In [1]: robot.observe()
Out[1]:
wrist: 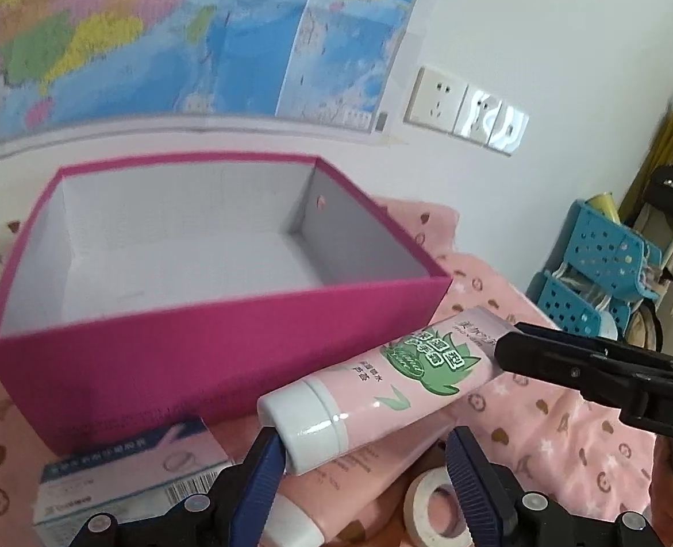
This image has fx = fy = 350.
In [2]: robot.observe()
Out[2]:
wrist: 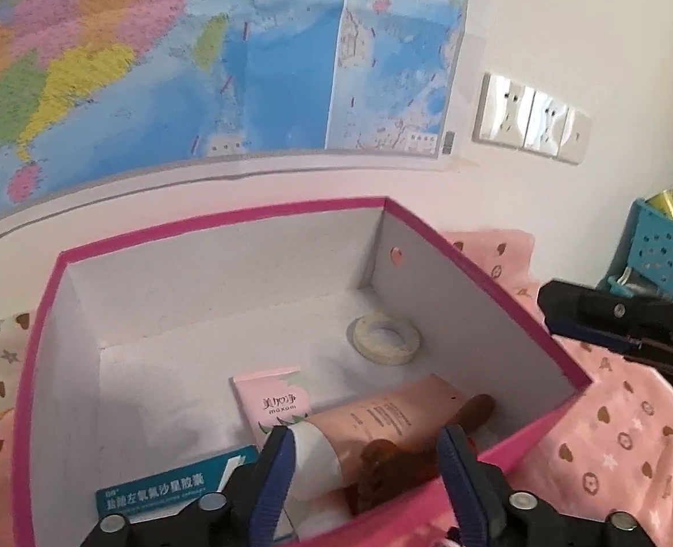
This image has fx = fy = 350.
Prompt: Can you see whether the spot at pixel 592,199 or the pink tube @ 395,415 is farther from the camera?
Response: The spot at pixel 592,199 is farther.

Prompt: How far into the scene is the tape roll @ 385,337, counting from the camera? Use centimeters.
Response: It's roughly 31 cm from the lens.

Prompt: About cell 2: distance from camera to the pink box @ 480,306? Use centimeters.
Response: Looks like 23 cm.

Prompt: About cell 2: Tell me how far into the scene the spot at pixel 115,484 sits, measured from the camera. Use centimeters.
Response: Roughly 17 cm from the viewpoint.

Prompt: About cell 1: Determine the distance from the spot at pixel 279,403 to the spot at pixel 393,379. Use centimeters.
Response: I'd say 5 cm.

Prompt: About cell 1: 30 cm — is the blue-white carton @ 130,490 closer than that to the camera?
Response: yes

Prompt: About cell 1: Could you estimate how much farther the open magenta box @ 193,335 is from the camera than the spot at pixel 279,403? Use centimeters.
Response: By about 3 cm.

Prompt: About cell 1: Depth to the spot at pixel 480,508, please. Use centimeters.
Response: 7 cm or so.

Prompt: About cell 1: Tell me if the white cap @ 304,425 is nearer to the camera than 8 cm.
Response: no

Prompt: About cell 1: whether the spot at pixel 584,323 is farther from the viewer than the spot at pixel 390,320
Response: yes

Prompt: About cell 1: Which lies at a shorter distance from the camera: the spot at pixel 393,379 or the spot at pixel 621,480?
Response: The nearer one is the spot at pixel 393,379.

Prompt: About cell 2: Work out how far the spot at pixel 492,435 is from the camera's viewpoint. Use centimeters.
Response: Approximately 22 cm.

